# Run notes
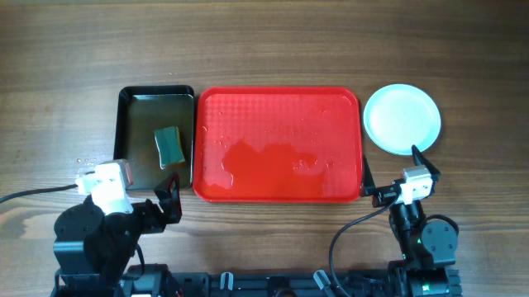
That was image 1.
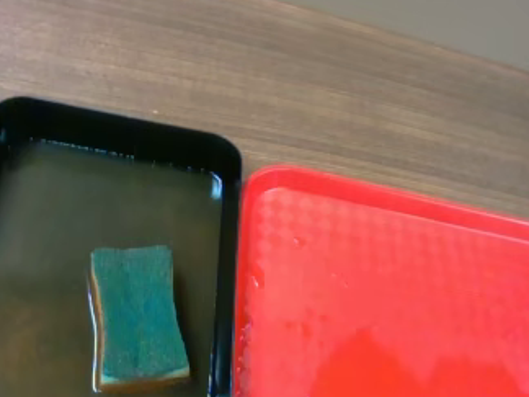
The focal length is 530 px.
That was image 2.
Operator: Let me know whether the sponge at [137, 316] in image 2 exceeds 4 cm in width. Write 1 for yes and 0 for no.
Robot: 1
